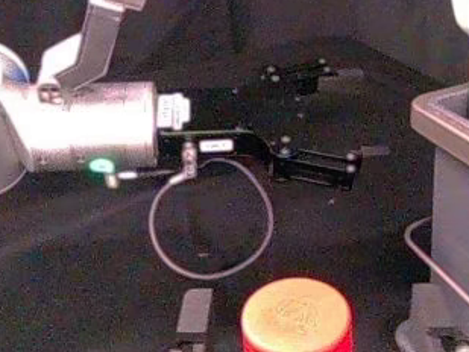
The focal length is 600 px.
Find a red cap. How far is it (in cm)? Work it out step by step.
Location: (298, 342)
Edges: (244, 351), (352, 346)
Span in pixels = √((352 − 244)² + (351 − 346)²) = 108 px
True span ≈ 2.8 cm
Depth = focal length × true span ÷ span in pixels = 600 × 2.8 ÷ 108 = 15.6 cm
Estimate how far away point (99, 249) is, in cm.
45.7
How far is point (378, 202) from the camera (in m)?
0.49
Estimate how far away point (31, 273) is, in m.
0.44
